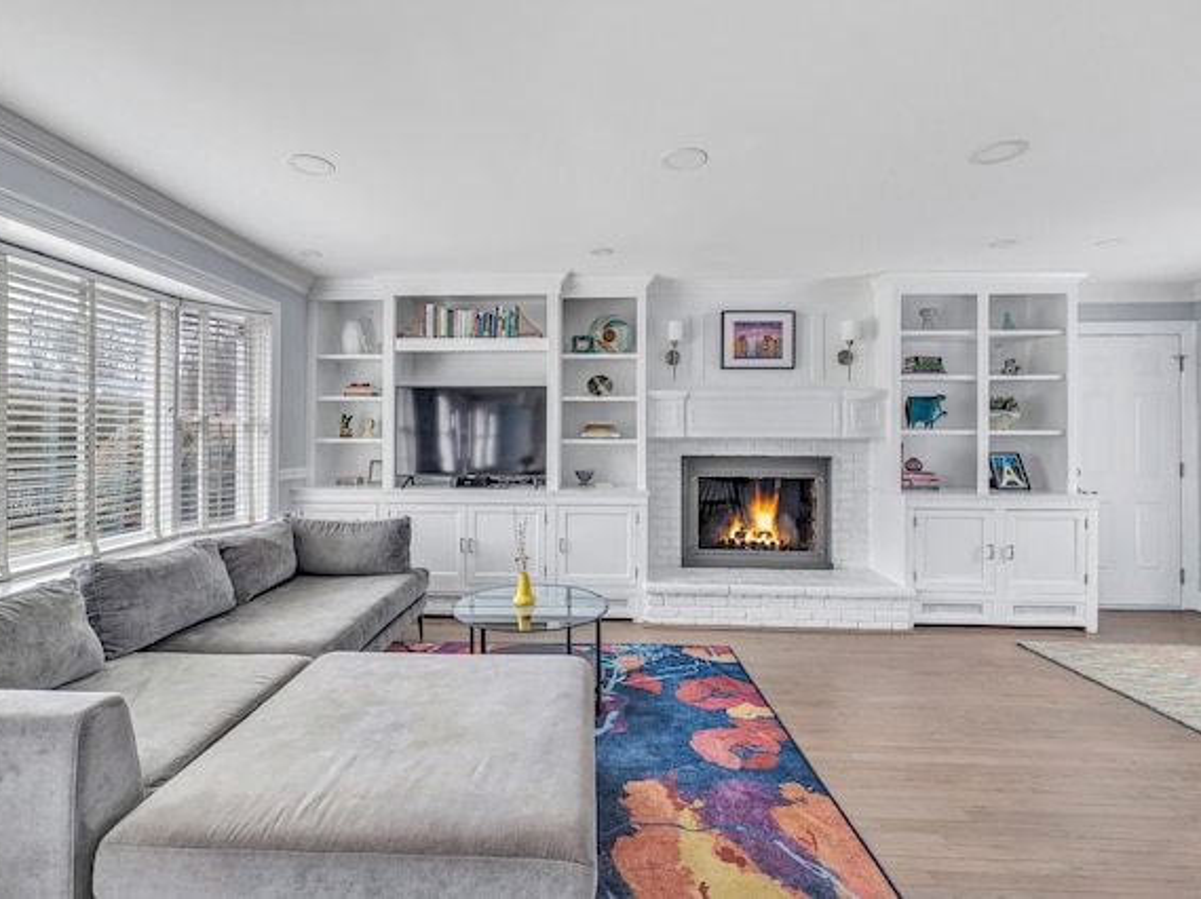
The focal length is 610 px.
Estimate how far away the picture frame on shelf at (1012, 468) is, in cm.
419.5
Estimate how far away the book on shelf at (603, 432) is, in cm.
433.6
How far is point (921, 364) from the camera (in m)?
4.188
